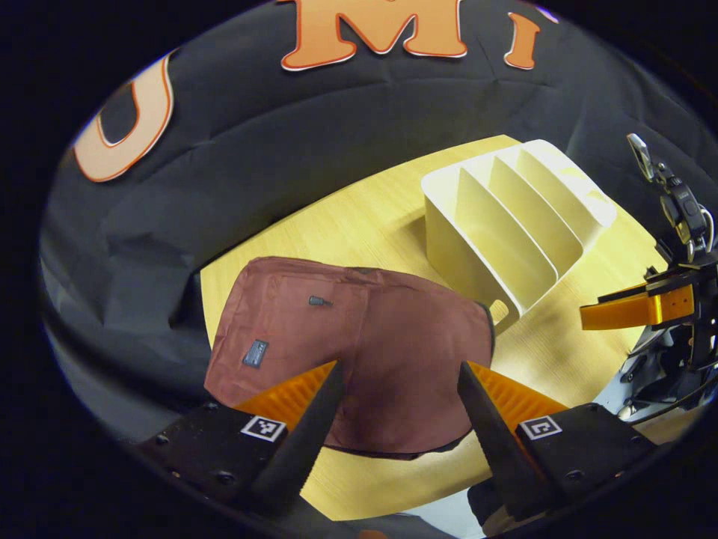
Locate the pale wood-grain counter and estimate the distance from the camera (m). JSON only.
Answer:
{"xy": [380, 224], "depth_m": 0.487}

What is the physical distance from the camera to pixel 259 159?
0.35m

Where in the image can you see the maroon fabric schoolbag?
[357, 340]

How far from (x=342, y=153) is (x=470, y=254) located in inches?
13.72

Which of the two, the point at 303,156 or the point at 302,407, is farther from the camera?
the point at 303,156

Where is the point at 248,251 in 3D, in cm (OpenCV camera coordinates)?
(-25.2, -4.5, 50.3)

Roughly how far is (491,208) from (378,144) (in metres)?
0.31

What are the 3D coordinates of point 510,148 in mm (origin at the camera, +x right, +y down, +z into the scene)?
(250, -243, 302)

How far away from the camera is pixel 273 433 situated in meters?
0.06

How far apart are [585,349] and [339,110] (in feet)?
2.08

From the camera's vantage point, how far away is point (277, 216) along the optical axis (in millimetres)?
508

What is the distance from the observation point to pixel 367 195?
20.94 inches

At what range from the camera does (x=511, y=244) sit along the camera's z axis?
278mm

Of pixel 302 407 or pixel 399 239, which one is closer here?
pixel 302 407

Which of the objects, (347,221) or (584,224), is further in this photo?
(347,221)

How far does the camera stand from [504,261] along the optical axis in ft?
1.04

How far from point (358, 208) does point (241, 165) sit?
0.28m

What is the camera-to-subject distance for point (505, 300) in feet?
0.75

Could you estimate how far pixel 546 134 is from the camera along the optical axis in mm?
570
